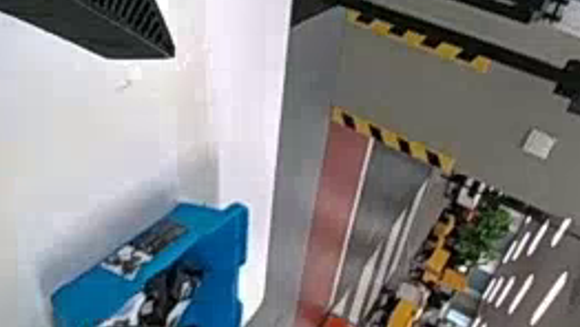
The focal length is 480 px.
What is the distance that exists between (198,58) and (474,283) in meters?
9.524

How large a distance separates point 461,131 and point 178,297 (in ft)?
7.175

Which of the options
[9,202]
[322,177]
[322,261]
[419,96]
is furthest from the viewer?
[322,261]

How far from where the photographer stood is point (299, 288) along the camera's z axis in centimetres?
382.0

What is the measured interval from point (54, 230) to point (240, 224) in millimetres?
204

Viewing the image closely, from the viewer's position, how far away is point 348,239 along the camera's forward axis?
4.500m

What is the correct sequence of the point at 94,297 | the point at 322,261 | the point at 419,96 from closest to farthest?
the point at 94,297, the point at 419,96, the point at 322,261

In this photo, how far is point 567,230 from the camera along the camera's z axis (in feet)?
22.067

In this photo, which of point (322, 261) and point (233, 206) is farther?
point (322, 261)

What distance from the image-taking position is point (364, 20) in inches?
99.90

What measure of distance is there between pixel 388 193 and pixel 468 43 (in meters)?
3.705

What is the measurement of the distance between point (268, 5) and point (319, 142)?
2397 mm

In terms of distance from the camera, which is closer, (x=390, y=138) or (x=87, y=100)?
(x=87, y=100)

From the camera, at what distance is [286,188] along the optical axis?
9.312ft

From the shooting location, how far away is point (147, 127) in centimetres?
49.5

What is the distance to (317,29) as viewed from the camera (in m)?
2.376

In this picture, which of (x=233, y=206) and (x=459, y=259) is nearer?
(x=233, y=206)

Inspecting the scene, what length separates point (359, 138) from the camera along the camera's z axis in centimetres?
367.2

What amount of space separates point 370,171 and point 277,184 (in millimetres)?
1673

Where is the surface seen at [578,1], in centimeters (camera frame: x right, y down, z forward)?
(665.0, -377.1, 1051.2)

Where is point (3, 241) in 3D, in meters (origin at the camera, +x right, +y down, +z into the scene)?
(-0.228, 0.064, 0.409)

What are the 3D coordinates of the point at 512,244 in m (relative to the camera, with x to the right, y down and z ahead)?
(4.256, 1.545, 8.664)

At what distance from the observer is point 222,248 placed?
61.5 cm
